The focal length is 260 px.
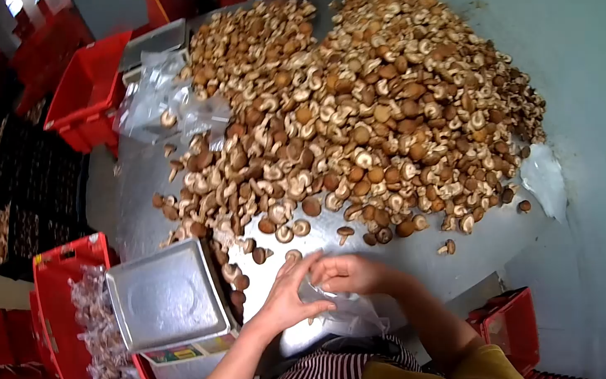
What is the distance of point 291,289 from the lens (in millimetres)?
382

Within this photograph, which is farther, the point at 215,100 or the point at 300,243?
the point at 215,100

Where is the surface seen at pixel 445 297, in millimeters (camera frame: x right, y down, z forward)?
(408, 313, 606)

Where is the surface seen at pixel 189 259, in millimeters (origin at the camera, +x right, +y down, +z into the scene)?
(-281, 171, 570)

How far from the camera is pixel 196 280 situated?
0.553m

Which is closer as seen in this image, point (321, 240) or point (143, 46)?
point (321, 240)

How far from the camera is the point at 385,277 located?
357 mm

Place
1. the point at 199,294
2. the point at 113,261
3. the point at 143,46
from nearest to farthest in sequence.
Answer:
the point at 199,294, the point at 113,261, the point at 143,46

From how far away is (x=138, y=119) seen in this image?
0.821 metres

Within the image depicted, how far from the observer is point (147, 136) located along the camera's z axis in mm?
799

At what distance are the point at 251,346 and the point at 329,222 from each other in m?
0.422

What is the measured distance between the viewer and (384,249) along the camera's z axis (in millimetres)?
684

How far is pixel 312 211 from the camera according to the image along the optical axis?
2.238ft

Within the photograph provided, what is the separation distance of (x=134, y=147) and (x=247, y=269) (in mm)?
608

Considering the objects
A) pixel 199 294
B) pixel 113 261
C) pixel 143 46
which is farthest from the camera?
pixel 143 46

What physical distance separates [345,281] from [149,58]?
107.2 cm

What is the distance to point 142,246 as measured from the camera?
2.219 feet

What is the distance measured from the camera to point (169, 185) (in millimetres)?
743

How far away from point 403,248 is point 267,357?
1.600 ft

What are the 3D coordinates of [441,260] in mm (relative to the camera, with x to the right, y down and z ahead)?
(403, 210, 652)

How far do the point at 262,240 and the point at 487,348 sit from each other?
589 mm

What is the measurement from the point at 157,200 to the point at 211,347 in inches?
17.88

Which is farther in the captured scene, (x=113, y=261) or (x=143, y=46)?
(x=143, y=46)
